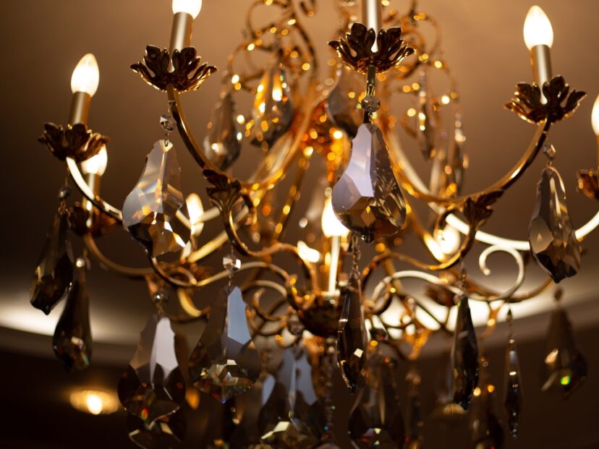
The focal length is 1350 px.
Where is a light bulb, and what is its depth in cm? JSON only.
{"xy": [537, 28], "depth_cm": 156.4}
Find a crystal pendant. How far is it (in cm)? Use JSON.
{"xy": [369, 189], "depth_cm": 127.3}
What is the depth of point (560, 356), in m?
1.797
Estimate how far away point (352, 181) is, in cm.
127.6
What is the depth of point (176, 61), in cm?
146.1
